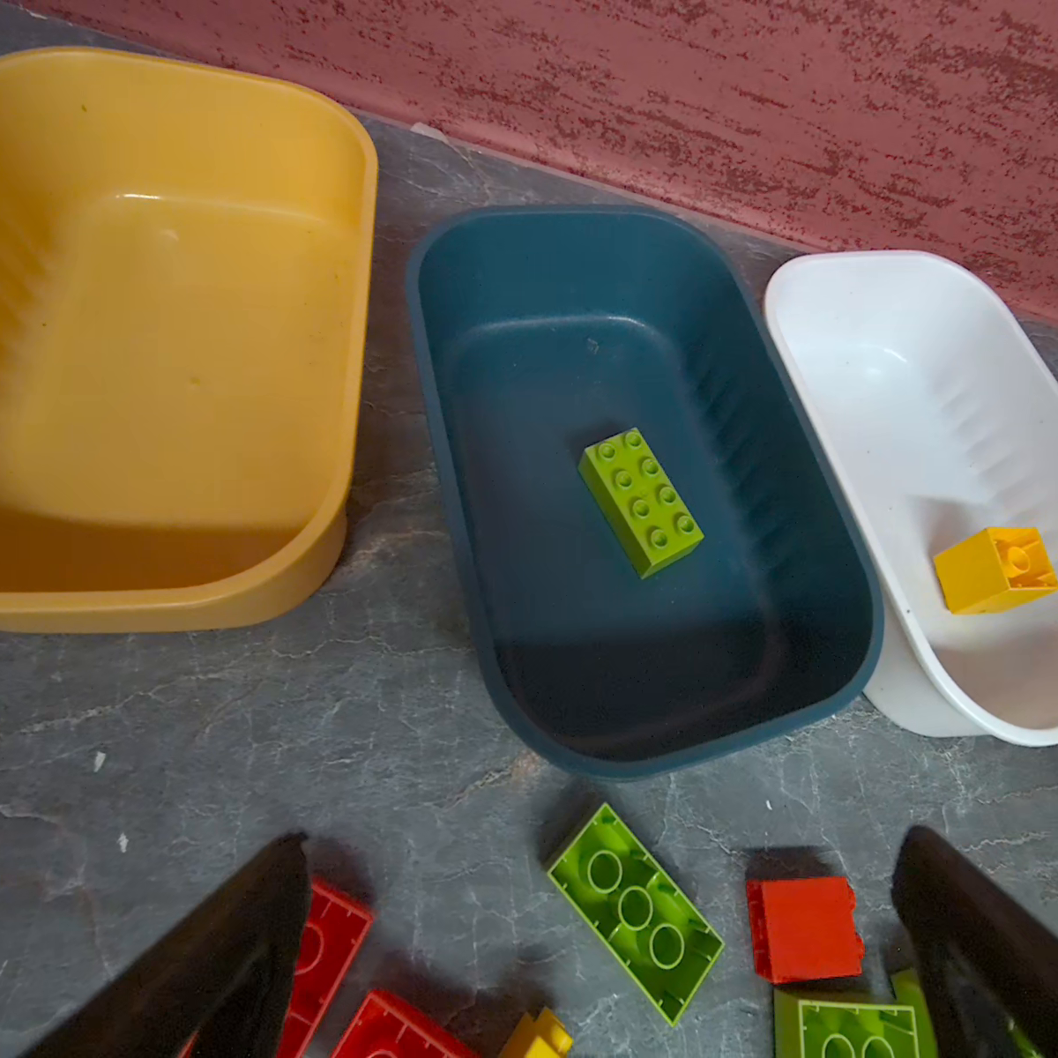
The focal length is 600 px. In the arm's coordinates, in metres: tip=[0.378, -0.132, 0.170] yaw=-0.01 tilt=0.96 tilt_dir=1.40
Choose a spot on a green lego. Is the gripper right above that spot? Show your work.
Green lego: at (623, 894)
Spot straight below the gripper: (504, 862)
Offset right in the image ≈ 0.042 m
Offset up in the image ≈ -0.010 m
Image right, in the arm's axes = (cos(yaw), sin(yaw)) = (cos(-0.01), sin(-0.01)) = (1.000, -0.010)
Image up, in the arm's axes = (-sin(yaw), cos(yaw)) = (0.010, 1.000)
Move = offset right × image right + offset up × image up = 0.042 × (1.000, -0.010) + (-0.010) × (0.010, 1.000) = (0.042, -0.010) m
Goal = tip + move = (0.378, -0.132) + (0.042, -0.010) = (0.420, -0.142) m
Length of the move = √(0.042² + (-0.010)²) = 0.043 m
Lined up (within 0.02 m)? 0.043 ≥ 0.02, so no
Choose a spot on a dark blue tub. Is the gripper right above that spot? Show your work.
Dark blue tub: at (583, 317)
Spot straight below the gripper: (504, 862)
Offset right in the image ≈ 0.025 m
Offset up in the image ≈ 0.258 m
Image right, in the arm's axes = (cos(yaw), sin(yaw)) = (cos(-0.01), sin(-0.01)) = (1.000, -0.010)
Image up, in the arm's axes = (-sin(yaw), cos(yaw)) = (0.010, 1.000)
Move = offset right × image right + offset up × image up = 0.025 × (1.000, -0.010) + 0.258 × (0.010, 1.000) = (0.028, 0.258) m
Goal = tip + move = (0.378, -0.132) + (0.028, 0.258) = (0.406, 0.126) m
Length of the move = √(0.028² + 0.258²) = 0.260 m
Lined up (within 0.02 m)? 0.260 ≥ 0.02, so no
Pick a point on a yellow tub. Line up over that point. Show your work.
Yellow tub: at (59, 420)
Spot straight below the gripper: (504, 862)
Offset right in the image ≈ -0.204 m
Offset up in the image ≈ 0.159 m
Image right, in the arm's axes = (cos(yaw), sin(yaw)) = (cos(-0.01), sin(-0.01)) = (1.000, -0.010)
Image up, in the arm's axes = (-sin(yaw), cos(yaw)) = (0.010, 1.000)
Move = offset right × image right + offset up × image up = -0.204 × (1.000, -0.010) + 0.159 × (0.010, 1.000) = (-0.202, 0.161) m
Goal = tip + move = (0.378, -0.132) + (-0.202, 0.161) = (0.176, 0.029) m
Length of the move = √((-0.202)² + 0.161²) = 0.258 m
Already lined up (within 0.02 m)? 0.258 ≥ 0.02, so no
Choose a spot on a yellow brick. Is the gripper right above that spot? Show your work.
Yellow brick: at (994, 570)
Spot straight below the gripper: (504, 862)
Offset right in the image ≈ 0.228 m
Offset up in the image ≈ 0.118 m
Image right, in the arm's axes = (cos(yaw), sin(yaw)) = (cos(-0.01), sin(-0.01)) = (1.000, -0.010)
Image up, in the arm's axes = (-sin(yaw), cos(yaw)) = (0.010, 1.000)
Move = offset right × image right + offset up × image up = 0.228 × (1.000, -0.010) + 0.118 × (0.010, 1.000) = (0.229, 0.116) m
Goal = tip + move = (0.378, -0.132) + (0.229, 0.116) = (0.607, -0.016) m
Length of the move = √(0.229² + 0.116²) = 0.257 m
Lined up (within 0.02 m)? 0.257 ≥ 0.02, so no
